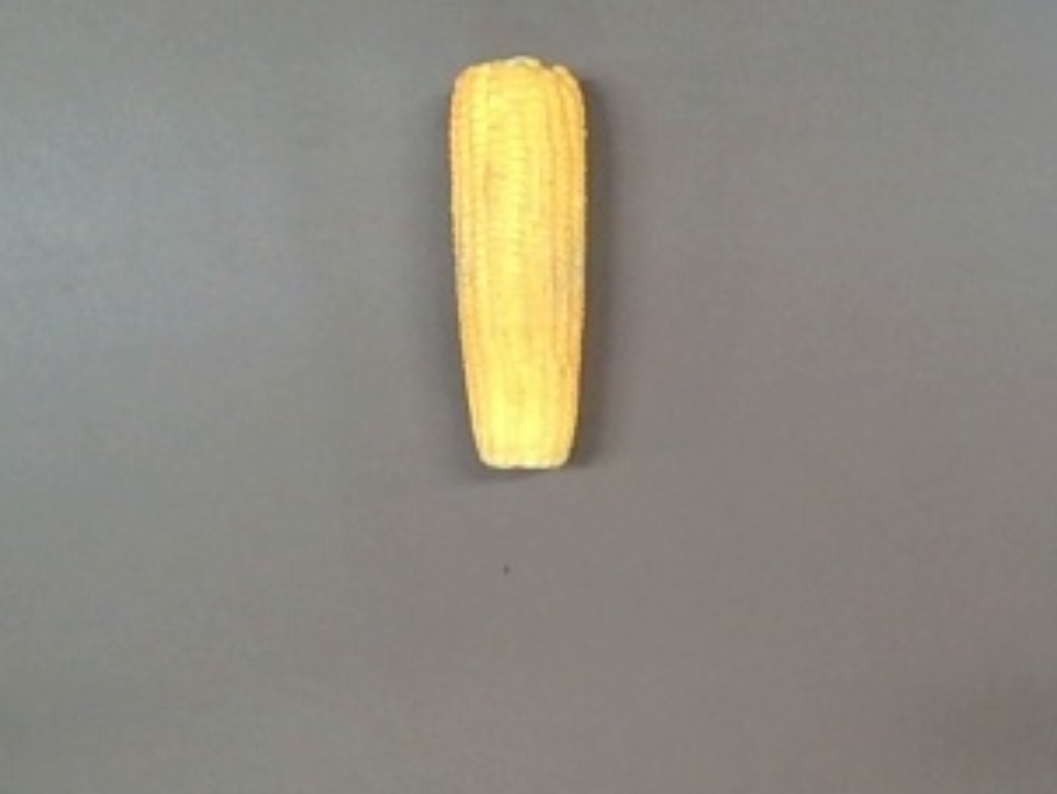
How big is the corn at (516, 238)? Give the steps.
Physical size ≈ 15.1 cm
Edge pixels: (516, 61), (516, 466)
Size in pixels = 466 − 61 = 405 px
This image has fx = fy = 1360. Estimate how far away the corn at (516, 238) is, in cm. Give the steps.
Distance from the camera = focal length × physical size / size in pixels = 1360 × 15.1 / 405 = 50.7 cm
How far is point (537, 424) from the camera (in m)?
0.527
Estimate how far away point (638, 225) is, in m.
0.548
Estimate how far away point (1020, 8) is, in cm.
53.0
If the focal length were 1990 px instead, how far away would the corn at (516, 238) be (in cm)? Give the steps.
Distance from the camera = focal length × physical size / size in pixels = 1990 × 15.1 / 405 = 74.2 cm
